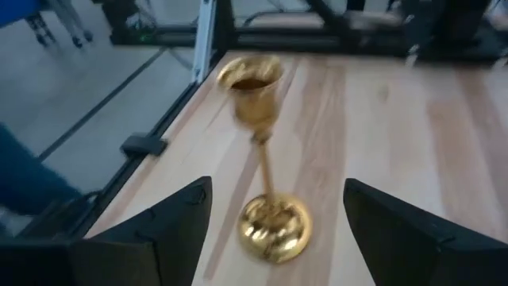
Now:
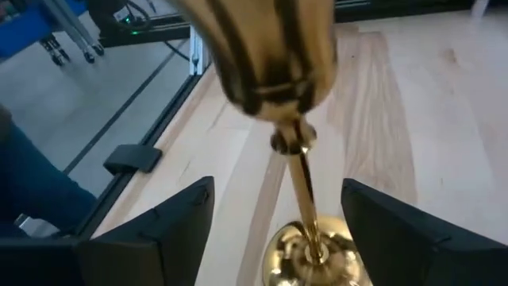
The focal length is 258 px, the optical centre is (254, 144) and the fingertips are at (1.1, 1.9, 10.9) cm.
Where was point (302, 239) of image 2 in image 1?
[266, 206]
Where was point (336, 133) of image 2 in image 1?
[299, 139]
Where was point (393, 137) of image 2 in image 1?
[336, 146]
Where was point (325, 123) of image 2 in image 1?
[292, 132]
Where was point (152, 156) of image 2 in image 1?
[159, 144]
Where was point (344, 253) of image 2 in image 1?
[295, 218]
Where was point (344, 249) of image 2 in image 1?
[294, 216]
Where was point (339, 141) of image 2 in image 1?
[300, 146]
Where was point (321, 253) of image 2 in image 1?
[279, 217]
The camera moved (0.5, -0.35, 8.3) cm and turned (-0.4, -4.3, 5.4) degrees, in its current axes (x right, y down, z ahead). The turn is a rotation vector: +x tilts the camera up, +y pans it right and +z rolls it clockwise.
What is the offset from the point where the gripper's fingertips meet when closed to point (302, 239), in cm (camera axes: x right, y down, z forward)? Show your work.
In image 1: (266, 206)
Lens distortion: small
Corrected for the turn = (266, 206) rotated by (0.4, 4.3, -5.4) degrees = (291, 202)
Shift in y = 202 - 239 = -37 px
Pixels from centre = 202 - 144 = 58 px
Depth = (focal length × move down - pixels from centre × move ahead) / shift = (258 × (-0.35) - 58 × 8.3) / (-37) = (-90.3 - 481.4) / (-37) = -571.7 / (-37) = 15.5 cm
Right of the camera = (x - centre x) × depth / focal length = (302 - 254) × 15.5 / 258 = 2.9 cm
Down from the camera = (y - centre y) × depth / focal length = (239 - 144) × 15.5 / 258 = 5.7 cm
From the fingertips = (right, down, depth) - fingertips = (2.9, 5.7, 15.5) - (1.1, 1.9, 10.9) = (1.8, 3.8, 4.6) cm
If I closed now, would that point be between the fingertips? no
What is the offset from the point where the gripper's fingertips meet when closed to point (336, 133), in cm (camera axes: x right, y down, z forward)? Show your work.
In image 1: (299, 139)
Lens distortion: small, but the parallax is too slight for a reliable depth
Depth ≈ 21.6 cm
Right of the camera = (x - centre x) × depth / focal length = (336 - 254) × 21.6 / 258 = 6.9 cm
Down from the camera = (y - centre y) × depth / focal length = (133 - 144) × 21.6 / 258 = -0.9 cm
From the fingertips = (right, down, depth) - fingertips = (6.9, -0.9, 21.6) - (1.1, 1.9, 10.9) = (5.8, -2.8, 10.7) cm
If I closed now, would that point be between the fingertips? no
